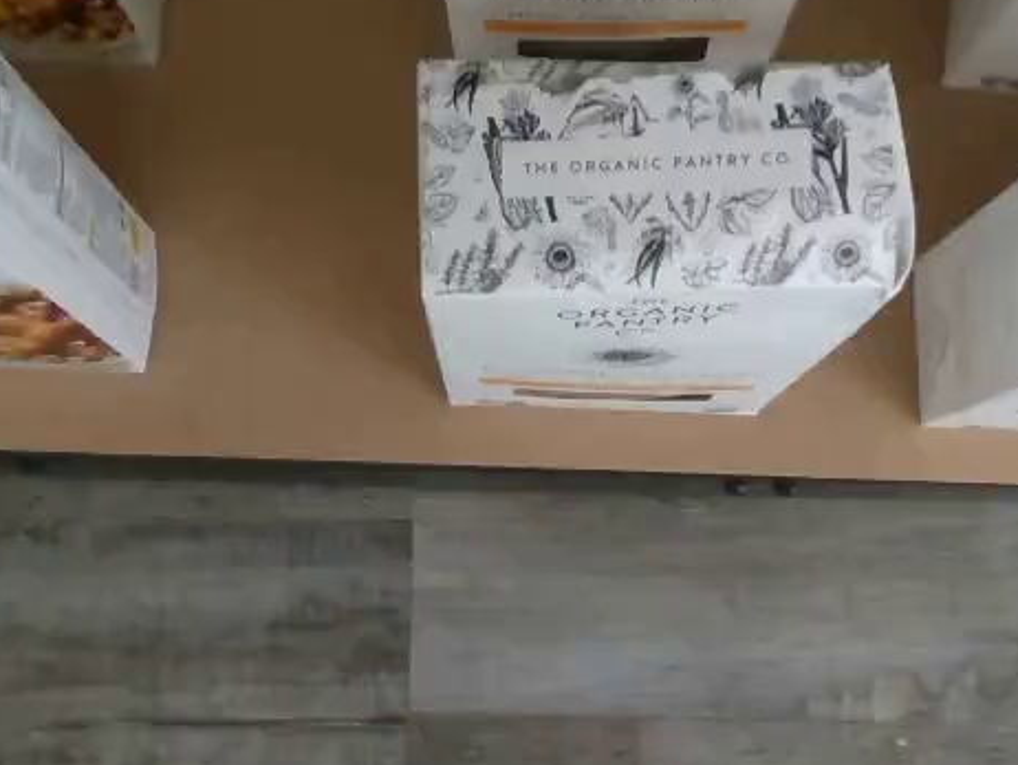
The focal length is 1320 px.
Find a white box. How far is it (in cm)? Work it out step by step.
Location: (657, 236)
Edges: (424, 234), (911, 240)
Span in pixels = sqrt((911 - 424)^2 + (240 - 234)^2) = 487 px
True span ≈ 12.2 cm
Distance from the camera = focal length * true span / span in pixels = 1320 * 12.2 / 487 = 33.1 cm
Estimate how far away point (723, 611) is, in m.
0.569
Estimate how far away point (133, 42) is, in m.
0.521
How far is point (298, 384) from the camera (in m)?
0.517
